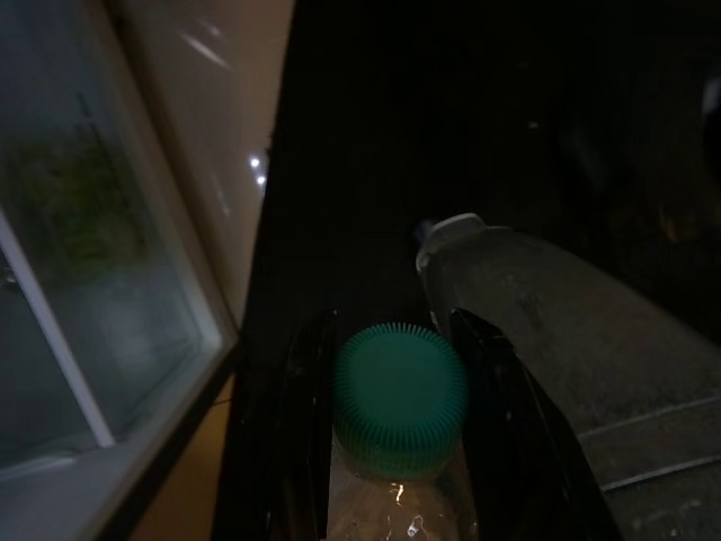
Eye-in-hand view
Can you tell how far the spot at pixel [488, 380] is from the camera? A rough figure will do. 8 cm
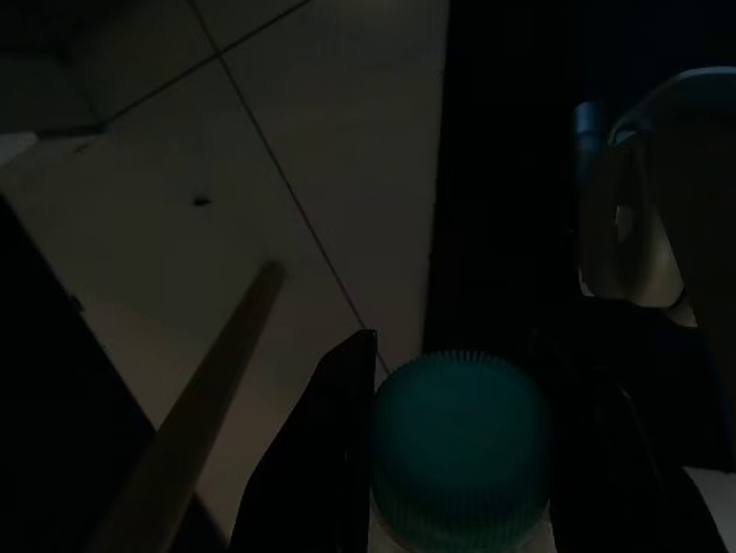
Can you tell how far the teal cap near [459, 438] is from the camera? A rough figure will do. 8 cm
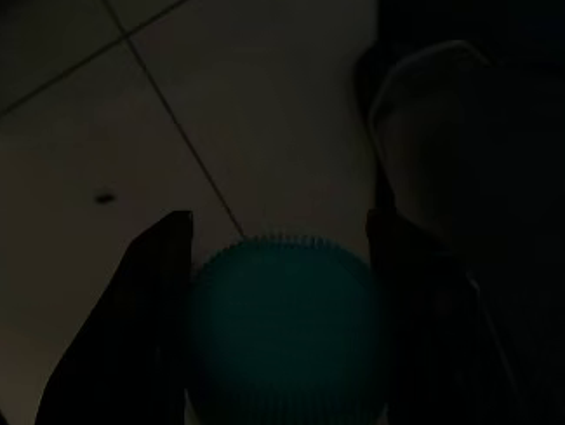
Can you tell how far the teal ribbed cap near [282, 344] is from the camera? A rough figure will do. 9 cm
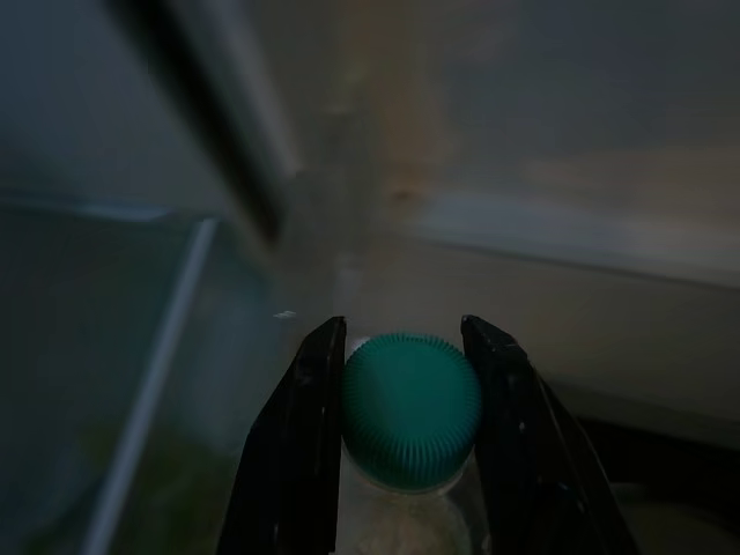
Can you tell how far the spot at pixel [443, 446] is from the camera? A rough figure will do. 8 cm
